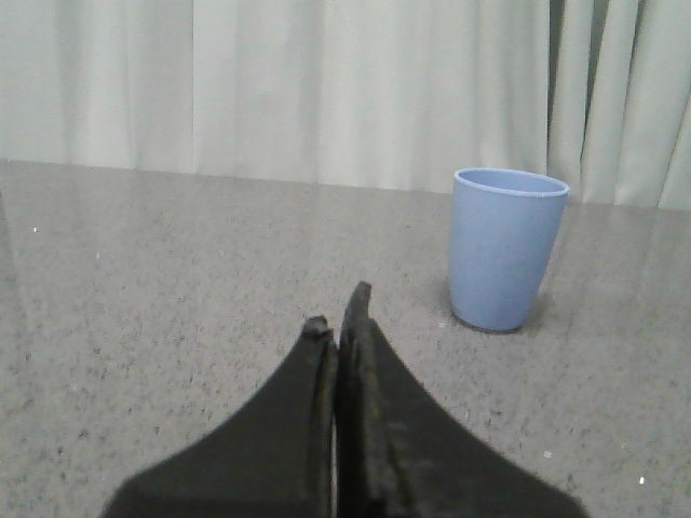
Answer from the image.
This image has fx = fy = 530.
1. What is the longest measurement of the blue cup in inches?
5 inches
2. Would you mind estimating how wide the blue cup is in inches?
3 inches
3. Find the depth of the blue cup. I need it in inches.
14 inches
